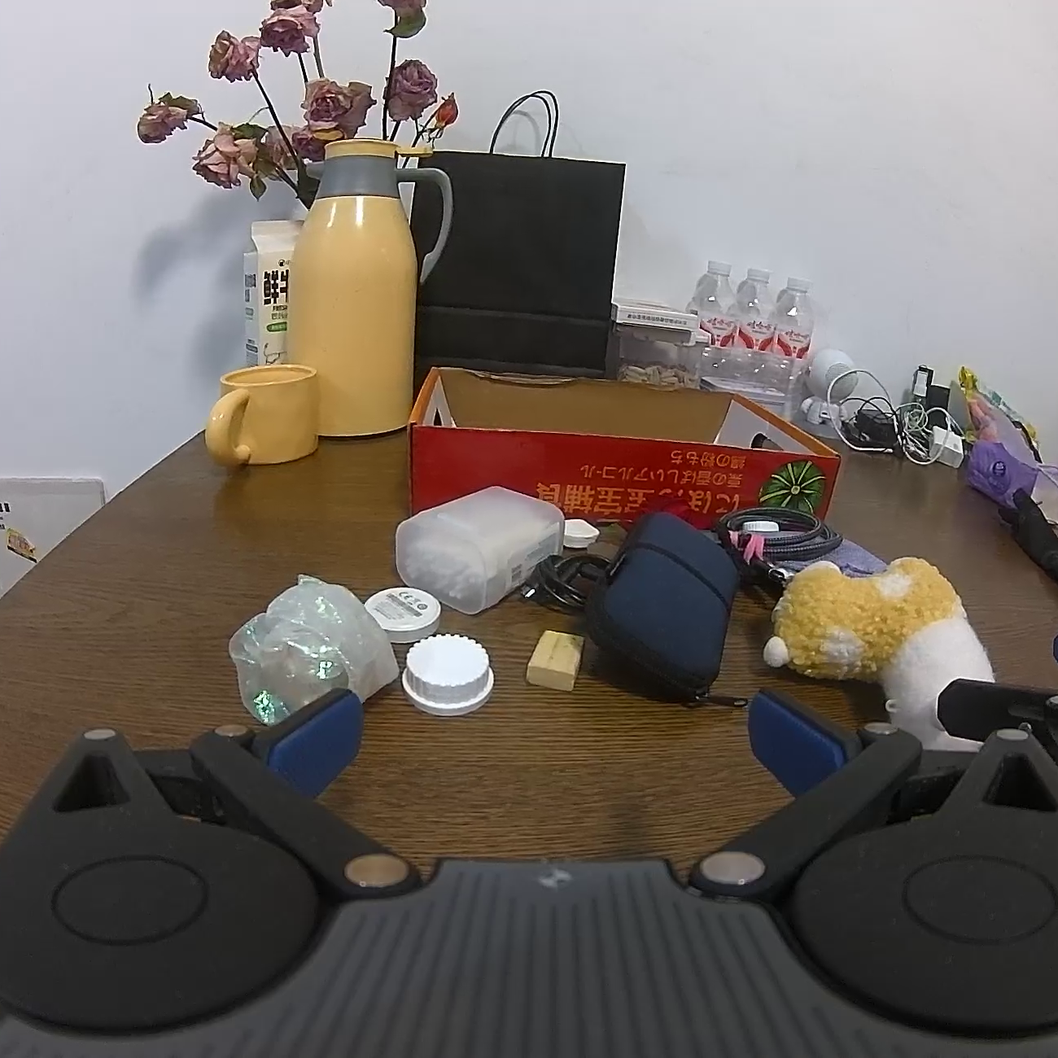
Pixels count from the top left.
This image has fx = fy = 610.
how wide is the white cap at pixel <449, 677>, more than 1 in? yes
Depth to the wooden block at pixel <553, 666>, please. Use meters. 0.27 m
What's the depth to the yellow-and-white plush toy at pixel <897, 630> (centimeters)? 26 cm
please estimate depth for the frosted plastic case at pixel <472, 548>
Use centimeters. 32 cm
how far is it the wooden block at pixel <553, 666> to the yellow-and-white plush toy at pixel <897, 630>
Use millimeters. 168 mm
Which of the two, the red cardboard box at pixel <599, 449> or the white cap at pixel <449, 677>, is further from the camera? the red cardboard box
